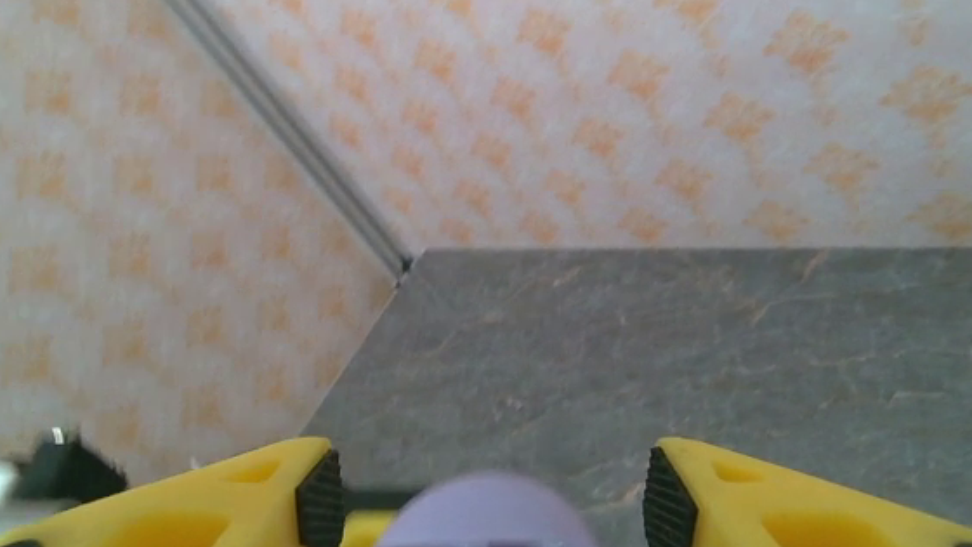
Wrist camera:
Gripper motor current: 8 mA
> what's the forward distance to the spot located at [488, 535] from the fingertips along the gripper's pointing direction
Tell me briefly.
0.8 inches in the pointing direction.
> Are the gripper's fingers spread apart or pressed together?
Spread apart
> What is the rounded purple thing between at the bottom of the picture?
The rounded purple thing is between the two yellow gripper fingers.
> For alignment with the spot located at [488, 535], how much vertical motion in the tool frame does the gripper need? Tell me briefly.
1.5 inches down relative to the gripper axis.
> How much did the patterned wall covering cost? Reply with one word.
Unknown
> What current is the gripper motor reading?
8 mA
